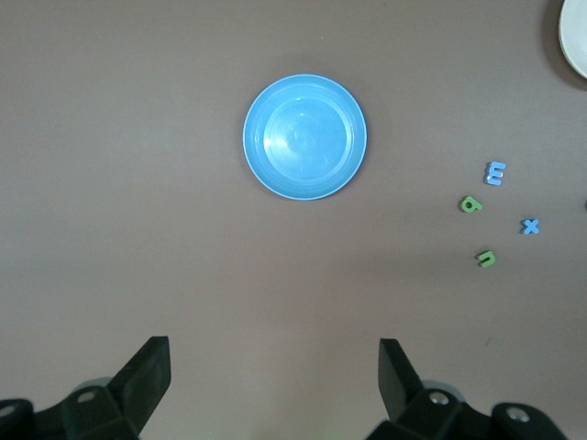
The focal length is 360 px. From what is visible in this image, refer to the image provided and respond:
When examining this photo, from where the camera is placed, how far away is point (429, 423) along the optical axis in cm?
9.4

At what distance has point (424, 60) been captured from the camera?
57.0cm

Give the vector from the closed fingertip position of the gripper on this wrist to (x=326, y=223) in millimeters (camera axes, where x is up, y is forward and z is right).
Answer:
(64, 451, 61)

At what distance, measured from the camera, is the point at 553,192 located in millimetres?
591

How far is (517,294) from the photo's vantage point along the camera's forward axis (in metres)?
0.617

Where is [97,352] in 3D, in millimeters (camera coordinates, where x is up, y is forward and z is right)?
(-245, 670, -378)

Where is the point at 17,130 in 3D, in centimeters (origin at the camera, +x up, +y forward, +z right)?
(16.3, 61.6, -48.7)

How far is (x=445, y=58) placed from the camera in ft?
1.863

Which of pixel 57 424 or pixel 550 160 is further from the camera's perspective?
pixel 550 160

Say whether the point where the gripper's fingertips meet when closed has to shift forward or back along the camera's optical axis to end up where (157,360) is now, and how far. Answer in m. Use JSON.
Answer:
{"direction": "back", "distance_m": 0.027}

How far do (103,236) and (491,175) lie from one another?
0.681 m

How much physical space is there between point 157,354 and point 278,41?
563mm

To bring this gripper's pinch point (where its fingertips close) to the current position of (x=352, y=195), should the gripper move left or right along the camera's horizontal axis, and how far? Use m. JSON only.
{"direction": "right", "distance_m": 0.106}

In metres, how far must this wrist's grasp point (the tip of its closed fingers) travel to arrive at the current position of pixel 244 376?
0.552

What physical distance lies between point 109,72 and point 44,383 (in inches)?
23.58

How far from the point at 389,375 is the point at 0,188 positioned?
765 mm

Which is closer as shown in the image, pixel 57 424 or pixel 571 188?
pixel 57 424

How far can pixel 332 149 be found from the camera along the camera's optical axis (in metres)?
0.591

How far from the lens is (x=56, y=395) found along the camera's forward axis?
0.688 metres

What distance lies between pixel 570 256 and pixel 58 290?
91.7 cm

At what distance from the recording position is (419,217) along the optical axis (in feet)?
1.991

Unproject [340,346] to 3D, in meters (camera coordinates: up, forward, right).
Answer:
(-0.222, 0.644, 0.080)

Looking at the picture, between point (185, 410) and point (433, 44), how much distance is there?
30.95 inches

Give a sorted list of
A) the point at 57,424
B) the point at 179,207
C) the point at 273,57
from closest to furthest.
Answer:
the point at 57,424 → the point at 273,57 → the point at 179,207

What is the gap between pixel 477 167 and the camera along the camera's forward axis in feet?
1.937

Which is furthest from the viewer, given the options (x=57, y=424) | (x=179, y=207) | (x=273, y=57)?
(x=179, y=207)
